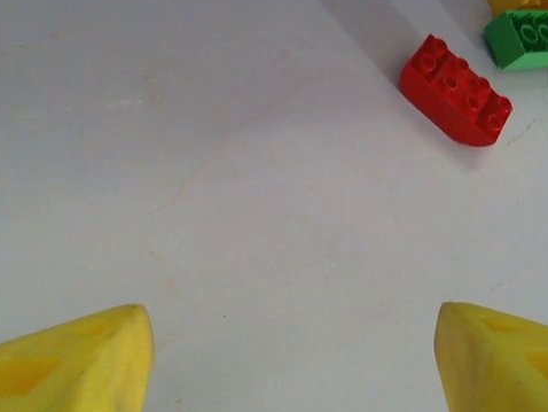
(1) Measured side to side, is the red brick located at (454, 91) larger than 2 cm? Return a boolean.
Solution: true
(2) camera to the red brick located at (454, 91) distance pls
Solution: around 23.7 cm
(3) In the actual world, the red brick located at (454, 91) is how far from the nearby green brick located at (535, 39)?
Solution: around 8.7 cm
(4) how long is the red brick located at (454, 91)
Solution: around 6.3 cm
